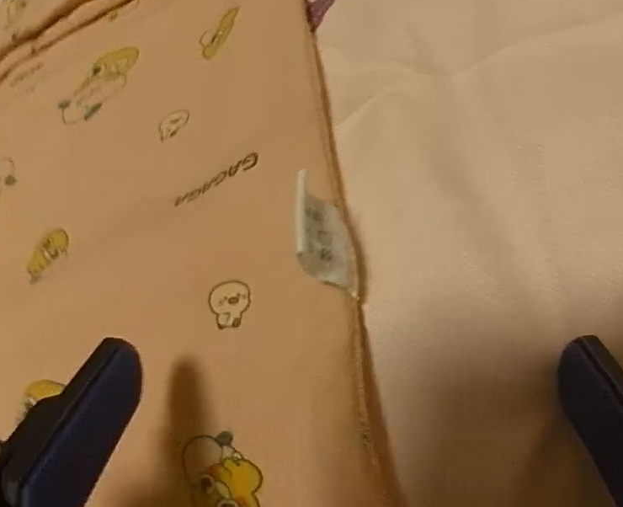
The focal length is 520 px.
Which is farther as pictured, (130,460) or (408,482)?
(130,460)

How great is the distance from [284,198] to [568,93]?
0.267 feet

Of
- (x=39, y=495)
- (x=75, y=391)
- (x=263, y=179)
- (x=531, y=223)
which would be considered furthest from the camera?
(x=263, y=179)

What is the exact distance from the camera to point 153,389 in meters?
0.134

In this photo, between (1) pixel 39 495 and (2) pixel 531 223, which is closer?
(1) pixel 39 495

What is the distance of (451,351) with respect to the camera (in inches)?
4.31

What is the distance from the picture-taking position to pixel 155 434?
0.129 m

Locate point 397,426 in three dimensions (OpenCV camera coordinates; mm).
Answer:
(18, 38, 108)

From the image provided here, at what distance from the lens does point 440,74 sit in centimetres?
14.2

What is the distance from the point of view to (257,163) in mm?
147

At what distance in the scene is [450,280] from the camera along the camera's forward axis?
11.6 cm

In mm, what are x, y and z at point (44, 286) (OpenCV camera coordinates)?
(-97, 14, 171)

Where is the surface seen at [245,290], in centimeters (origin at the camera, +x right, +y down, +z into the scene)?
(-1.7, 1.0, 13.3)

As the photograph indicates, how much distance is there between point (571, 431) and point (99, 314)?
5.26 inches

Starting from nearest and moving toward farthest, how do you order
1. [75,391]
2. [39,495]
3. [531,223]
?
[39,495] < [75,391] < [531,223]

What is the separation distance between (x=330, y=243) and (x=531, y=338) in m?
0.051

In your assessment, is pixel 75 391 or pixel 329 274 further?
pixel 329 274

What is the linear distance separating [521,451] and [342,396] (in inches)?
1.59

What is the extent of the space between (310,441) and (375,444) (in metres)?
0.015

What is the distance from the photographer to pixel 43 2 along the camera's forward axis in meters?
0.310

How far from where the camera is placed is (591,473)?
0.284 feet

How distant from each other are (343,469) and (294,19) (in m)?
0.143

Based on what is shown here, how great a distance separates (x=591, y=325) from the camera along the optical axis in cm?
9.8
